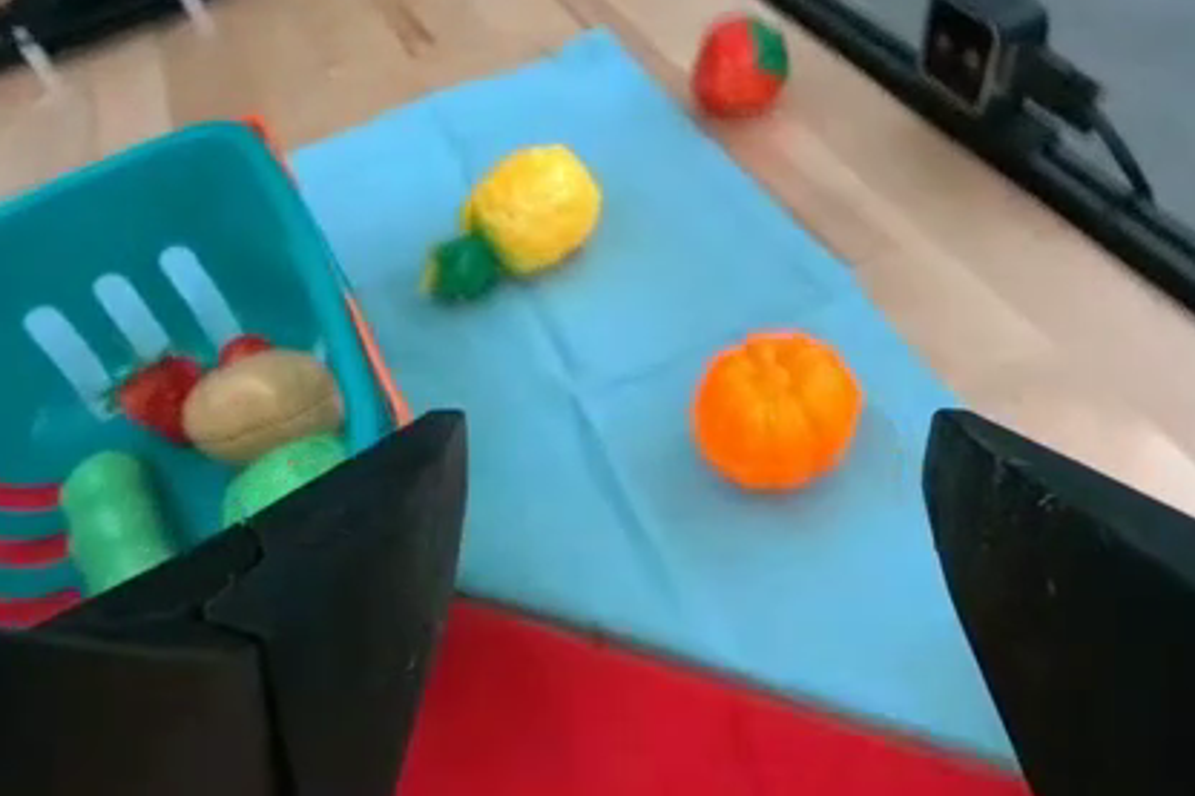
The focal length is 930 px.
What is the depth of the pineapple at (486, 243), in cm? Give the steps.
Real size ≈ 8.1 cm
Edge pixels: (426, 289), (585, 170)
Size in pixels = √((585 − 426)² + (289 − 170)²) = 199 px
Depth = focal length × real size / size in pixels = 930 × 8.1 / 199 = 37.9 cm
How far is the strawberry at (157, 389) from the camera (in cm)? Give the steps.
Real size ≈ 2.7 cm
Edge pixels: (150, 429), (164, 358)
Size in pixels = √((164 − 150)² + (429 − 358)²) = 72 px
Depth = focal length × real size / size in pixels = 930 × 2.7 / 72 = 34.9 cm
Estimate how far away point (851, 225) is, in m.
0.386
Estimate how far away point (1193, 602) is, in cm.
6.3
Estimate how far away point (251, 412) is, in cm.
31.6
